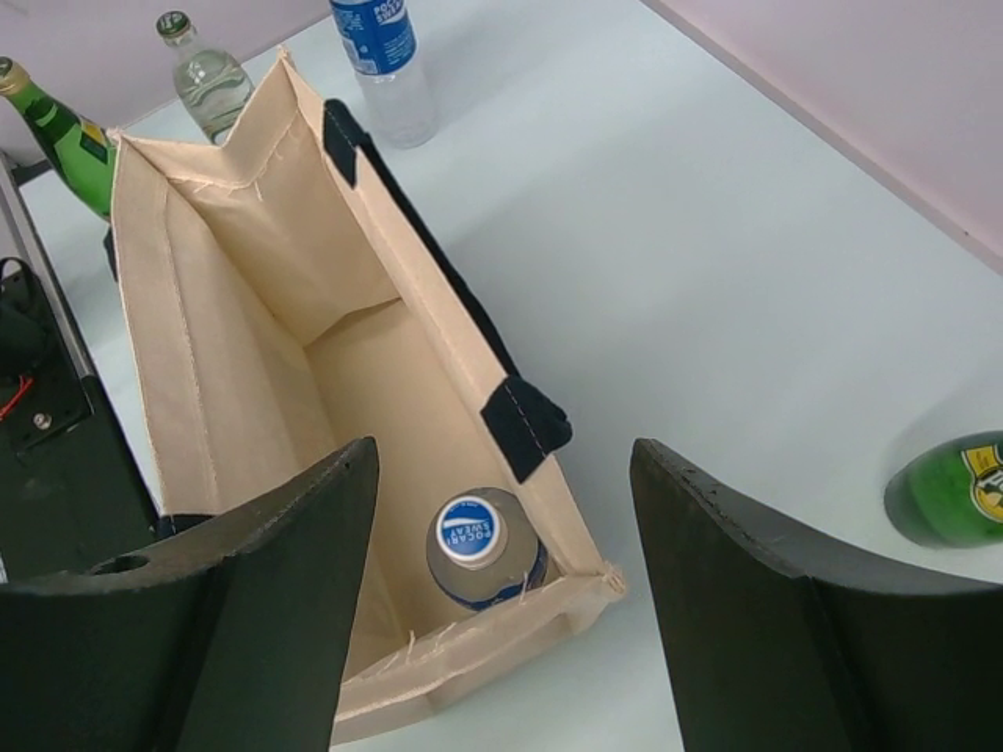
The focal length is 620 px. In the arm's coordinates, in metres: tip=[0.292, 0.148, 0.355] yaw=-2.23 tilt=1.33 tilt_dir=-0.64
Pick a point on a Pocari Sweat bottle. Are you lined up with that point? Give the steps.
Pocari Sweat bottle: at (486, 552)
Spot straight below the gripper: (532, 562)
Offset right in the picture: about -0.019 m
Offset up in the picture: about -0.001 m
Picture right, in the arm's axes = (cos(yaw), sin(yaw)) = (cos(-2.23), sin(-2.23)) = (-0.612, -0.790)
Picture up, in the arm's axes = (-sin(yaw), cos(yaw)) = (0.790, -0.612)
Move = offset right * picture right + offset up * picture up = -0.019 * (-0.612, -0.790) + (-0.001) * (0.790, -0.612) = (0.011, 0.016) m
New position = tip + move = (0.292, 0.148) + (0.011, 0.016) = (0.303, 0.164) m
Distance to move = sqrt(0.011^2 + 0.016^2) = 0.019 m
Lined up (within 0.02 m)? 0.019 < 0.02, so yes
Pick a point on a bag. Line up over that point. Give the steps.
Bag: at (301, 317)
Spot straight below the gripper: (532, 562)
Offset right in the picture: about -0.191 m
Offset up in the picture: about 0.215 m
Picture right, in the arm's axes = (cos(yaw), sin(yaw)) = (cos(-2.23), sin(-2.23)) = (-0.612, -0.790)
Picture up, in the arm's axes = (-sin(yaw), cos(yaw)) = (0.790, -0.612)
Move = offset right * picture right + offset up * picture up = -0.191 * (-0.612, -0.790) + 0.215 * (0.790, -0.612) = (0.287, 0.019) m
New position = tip + move = (0.292, 0.148) + (0.287, 0.019) = (0.579, 0.167) m
Distance to move = sqrt(0.287^2 + 0.019^2) = 0.288 m
Lined up to begin with (within 0.02 m)? 0.288 >= 0.02, so no
